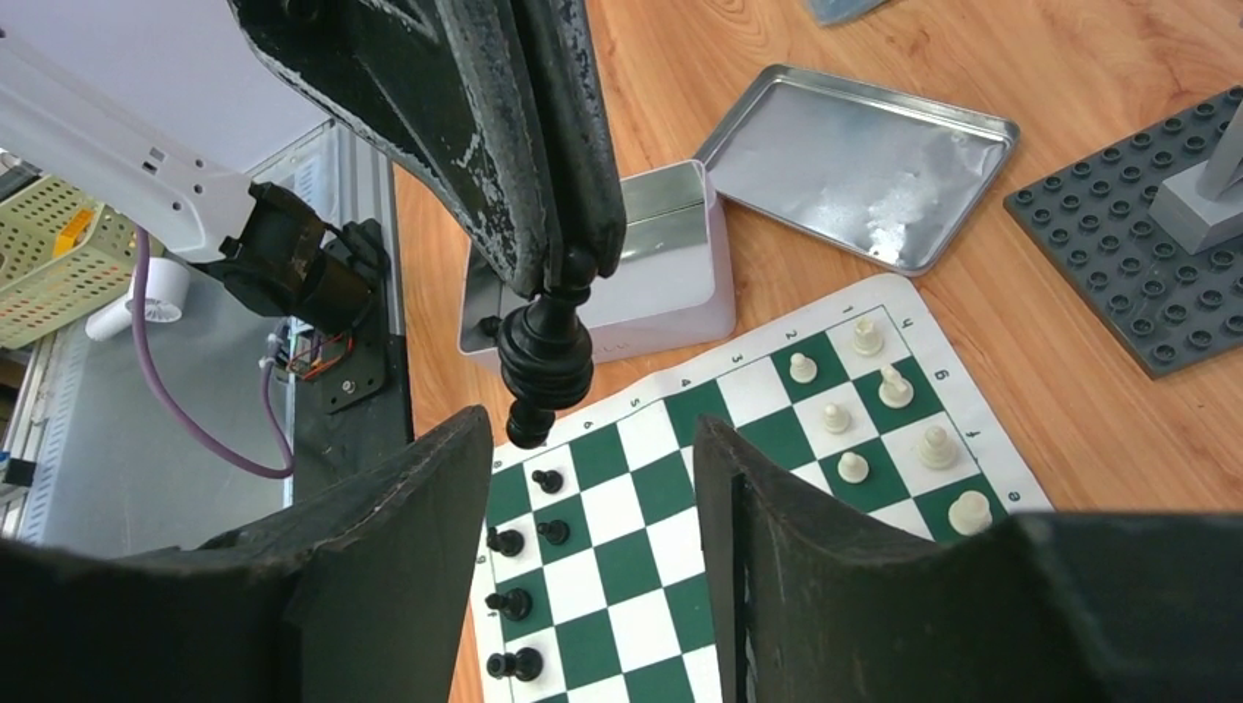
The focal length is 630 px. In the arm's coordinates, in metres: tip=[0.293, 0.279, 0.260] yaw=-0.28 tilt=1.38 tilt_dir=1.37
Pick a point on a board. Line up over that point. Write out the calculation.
Board: at (614, 629)
Spot straight below the gripper: (770, 569)
Gap right in the image: about -0.095 m
Gap up in the image: about -0.028 m
Image right, in the arm's axes = (cos(yaw), sin(yaw)) = (cos(-0.28), sin(-0.28)) = (0.961, -0.276)
Image up, in the arm's axes = (-sin(yaw), cos(yaw)) = (0.276, 0.961)
Move = gap right * image right + gap up * image up = -0.095 * (0.961, -0.276) + (-0.028) * (0.276, 0.961) = (-0.099, -0.001) m
New position = tip + move = (0.293, 0.279) + (-0.099, -0.001) = (0.194, 0.278) m
Distance to move = sqrt((-0.099)^2 + (-0.001)^2) = 0.099 m
Lined up already (within 0.02 m)? 0.099 >= 0.02, so no
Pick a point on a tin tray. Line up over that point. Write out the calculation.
Tin tray: at (865, 161)
Spot straight below the gripper: (770, 569)
Gap right in the image: about 0.095 m
Gap up in the image: about 0.258 m
Image right, in the arm's axes = (cos(yaw), sin(yaw)) = (cos(-0.28), sin(-0.28)) = (0.961, -0.276)
Image up, in the arm's axes = (-sin(yaw), cos(yaw)) = (0.276, 0.961)
Move = gap right * image right + gap up * image up = 0.095 * (0.961, -0.276) + 0.258 * (0.276, 0.961) = (0.163, 0.222) m
New position = tip + move = (0.293, 0.279) + (0.163, 0.222) = (0.456, 0.501) m
Distance to move = sqrt(0.163^2 + 0.222^2) = 0.275 m
Lined up already (within 0.02 m)? 0.275 >= 0.02, so no
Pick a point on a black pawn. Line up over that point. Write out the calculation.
Black pawn: at (519, 665)
Spot straight below the gripper: (770, 569)
Gap right in the image: about -0.152 m
Gap up in the image: about -0.048 m
Image right, in the arm's axes = (cos(yaw), sin(yaw)) = (cos(-0.28), sin(-0.28)) = (0.961, -0.276)
Image up, in the arm's axes = (-sin(yaw), cos(yaw)) = (0.276, 0.961)
Move = gap right * image right + gap up * image up = -0.152 * (0.961, -0.276) + (-0.048) * (0.276, 0.961) = (-0.159, -0.004) m
New position = tip + move = (0.293, 0.279) + (-0.159, -0.004) = (0.134, 0.275) m
Distance to move = sqrt((-0.159)^2 + (-0.004)^2) = 0.159 m
Lined up already (within 0.02 m)? 0.159 >= 0.02, so no
